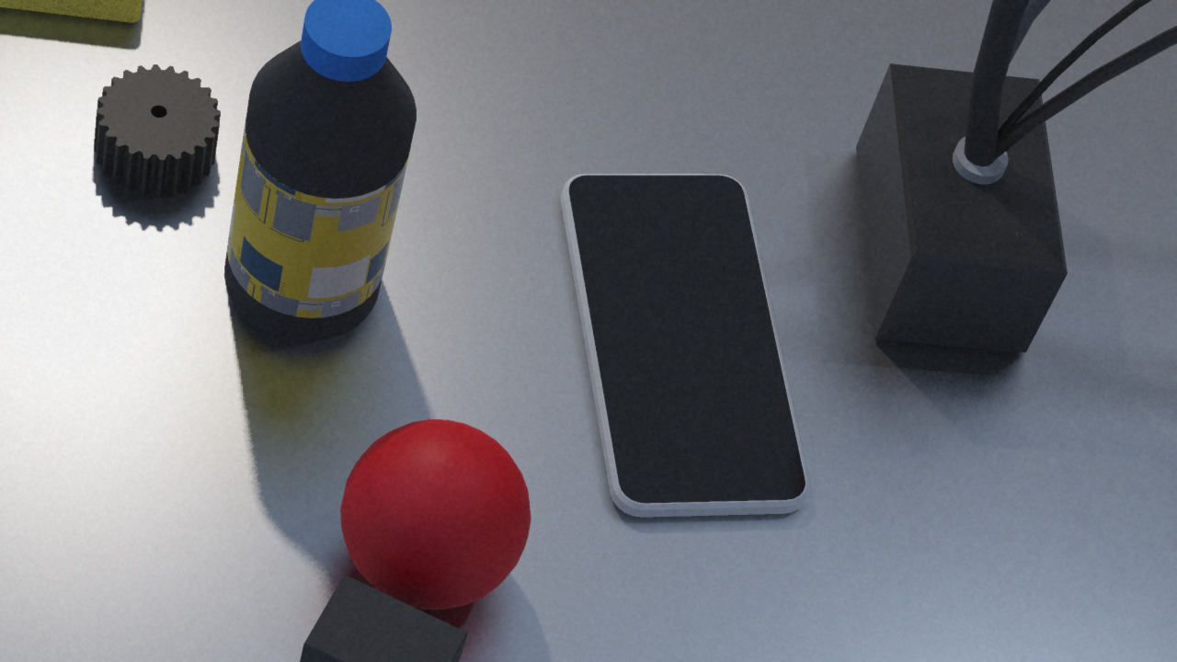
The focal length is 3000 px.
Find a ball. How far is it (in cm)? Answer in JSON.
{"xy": [435, 514], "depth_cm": 101.8}
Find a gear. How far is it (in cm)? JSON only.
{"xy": [156, 131], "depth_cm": 113.9}
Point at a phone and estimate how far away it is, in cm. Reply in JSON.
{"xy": [682, 347], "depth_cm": 114.5}
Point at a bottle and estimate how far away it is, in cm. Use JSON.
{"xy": [320, 176], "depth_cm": 104.5}
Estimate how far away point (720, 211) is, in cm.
118.8
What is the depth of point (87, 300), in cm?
111.7
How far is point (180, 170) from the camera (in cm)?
114.5
